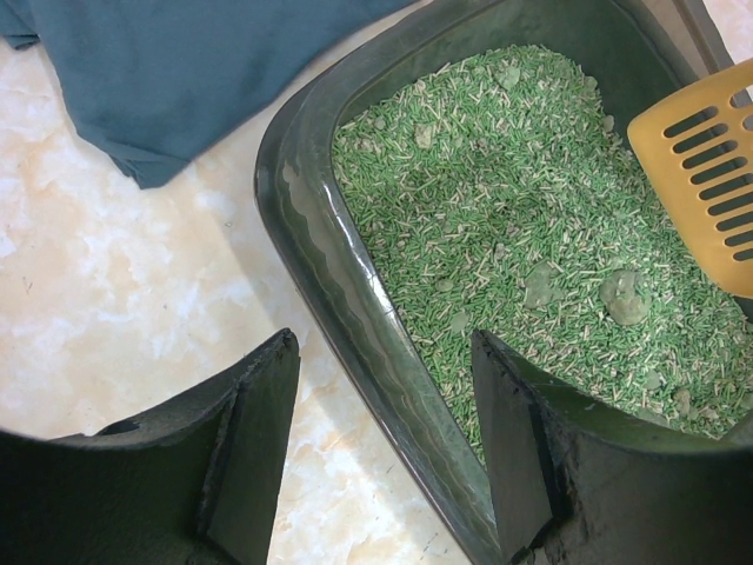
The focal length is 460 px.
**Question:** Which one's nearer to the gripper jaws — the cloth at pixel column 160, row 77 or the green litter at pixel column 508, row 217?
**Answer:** green litter

